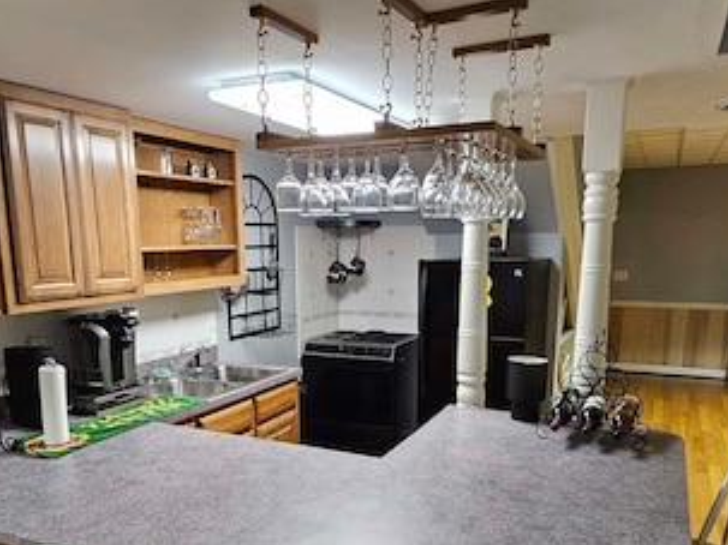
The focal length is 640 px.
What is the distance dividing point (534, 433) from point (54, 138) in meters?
2.12

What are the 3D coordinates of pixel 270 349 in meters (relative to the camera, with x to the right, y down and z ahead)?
(-0.69, 0.59, 4.59)

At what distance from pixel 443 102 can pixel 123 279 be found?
1567 millimetres

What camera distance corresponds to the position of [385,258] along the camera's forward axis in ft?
18.6

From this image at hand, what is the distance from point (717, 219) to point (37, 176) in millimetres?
6634

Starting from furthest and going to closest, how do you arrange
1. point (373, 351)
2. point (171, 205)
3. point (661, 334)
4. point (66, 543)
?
point (661, 334), point (373, 351), point (171, 205), point (66, 543)

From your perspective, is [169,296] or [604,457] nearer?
[604,457]

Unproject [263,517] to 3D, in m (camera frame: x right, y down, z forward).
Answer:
(-0.26, 0.62, 1.51)

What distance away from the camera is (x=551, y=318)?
486 centimetres

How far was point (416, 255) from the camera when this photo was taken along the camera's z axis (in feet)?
18.4

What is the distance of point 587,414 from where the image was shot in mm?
2250

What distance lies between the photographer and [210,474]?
5.99 ft

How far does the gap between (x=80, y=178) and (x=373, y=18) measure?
4.72 feet

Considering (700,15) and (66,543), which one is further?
(700,15)

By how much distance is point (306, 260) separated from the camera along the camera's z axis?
5129mm

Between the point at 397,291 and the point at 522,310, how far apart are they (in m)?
1.32

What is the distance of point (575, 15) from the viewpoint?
1.84 meters

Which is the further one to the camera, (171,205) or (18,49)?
(171,205)

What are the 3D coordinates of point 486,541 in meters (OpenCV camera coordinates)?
(0.29, 0.64, 1.43)

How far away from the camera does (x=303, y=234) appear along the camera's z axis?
5.09 m

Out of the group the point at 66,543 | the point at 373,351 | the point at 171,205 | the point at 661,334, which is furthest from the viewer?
the point at 661,334

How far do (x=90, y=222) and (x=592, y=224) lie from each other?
2017 mm

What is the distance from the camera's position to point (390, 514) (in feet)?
5.07
